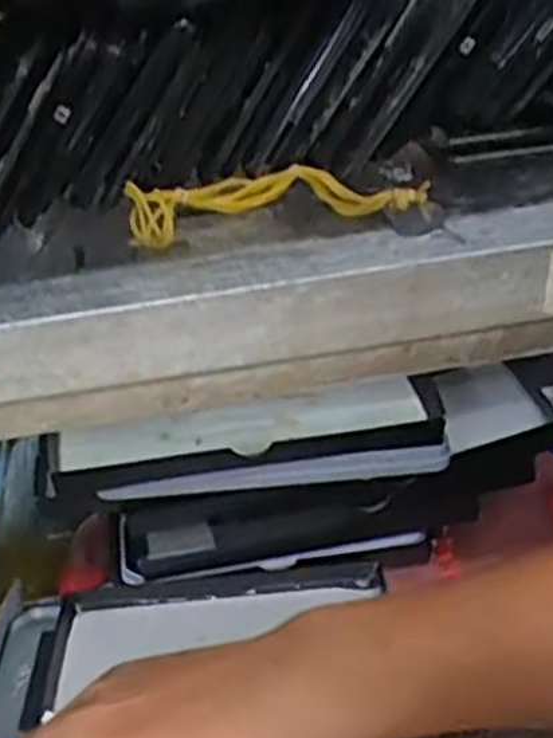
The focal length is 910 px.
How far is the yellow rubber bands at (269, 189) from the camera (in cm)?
28.5
